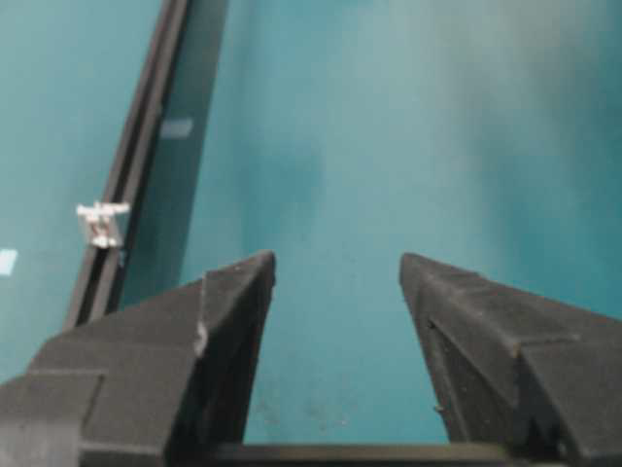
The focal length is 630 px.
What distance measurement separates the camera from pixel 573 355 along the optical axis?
0.08 metres

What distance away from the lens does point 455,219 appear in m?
0.43

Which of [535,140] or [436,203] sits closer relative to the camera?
[436,203]

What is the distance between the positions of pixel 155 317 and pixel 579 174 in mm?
436

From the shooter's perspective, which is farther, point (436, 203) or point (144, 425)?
point (436, 203)

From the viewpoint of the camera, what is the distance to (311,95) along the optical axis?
50.1 cm

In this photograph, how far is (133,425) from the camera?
0.07m

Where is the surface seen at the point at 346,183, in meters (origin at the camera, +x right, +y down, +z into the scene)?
(0.027, -0.042, 0.443)

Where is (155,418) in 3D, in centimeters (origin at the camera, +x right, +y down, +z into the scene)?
(-1.6, 1.9, 6.8)

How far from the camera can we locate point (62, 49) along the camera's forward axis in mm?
516

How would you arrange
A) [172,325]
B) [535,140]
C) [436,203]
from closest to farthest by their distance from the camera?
[172,325] → [436,203] → [535,140]

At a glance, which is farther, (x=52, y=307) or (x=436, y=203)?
(x=436, y=203)

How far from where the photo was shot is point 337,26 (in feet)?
1.85

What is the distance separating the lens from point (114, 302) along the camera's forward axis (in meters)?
0.34

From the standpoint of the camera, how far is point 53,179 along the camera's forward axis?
1.396 feet

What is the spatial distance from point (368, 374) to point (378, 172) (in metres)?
0.16

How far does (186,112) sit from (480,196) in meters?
0.23

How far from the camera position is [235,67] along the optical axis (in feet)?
1.70

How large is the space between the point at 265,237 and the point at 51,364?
33.0cm

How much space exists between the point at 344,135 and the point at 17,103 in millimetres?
245

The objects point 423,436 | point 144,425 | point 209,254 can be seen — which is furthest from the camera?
point 209,254

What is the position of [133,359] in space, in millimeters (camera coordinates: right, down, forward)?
(-22, 15, 79)
